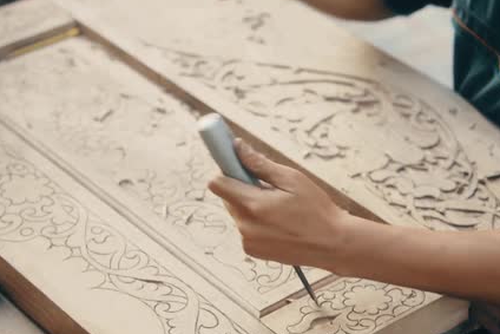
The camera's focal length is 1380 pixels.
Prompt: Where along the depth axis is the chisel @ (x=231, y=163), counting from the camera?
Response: 3.8 feet

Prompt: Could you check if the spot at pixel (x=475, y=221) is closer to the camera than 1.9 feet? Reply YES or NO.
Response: NO

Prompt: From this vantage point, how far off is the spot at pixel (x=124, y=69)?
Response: 5.2 feet

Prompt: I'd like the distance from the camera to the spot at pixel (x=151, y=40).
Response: 5.3 feet

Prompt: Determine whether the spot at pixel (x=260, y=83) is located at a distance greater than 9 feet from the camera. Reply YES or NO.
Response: NO

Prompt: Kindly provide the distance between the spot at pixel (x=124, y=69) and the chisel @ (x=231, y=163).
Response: 1.5 feet

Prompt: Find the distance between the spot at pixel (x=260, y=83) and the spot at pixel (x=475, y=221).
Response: 1.1 feet

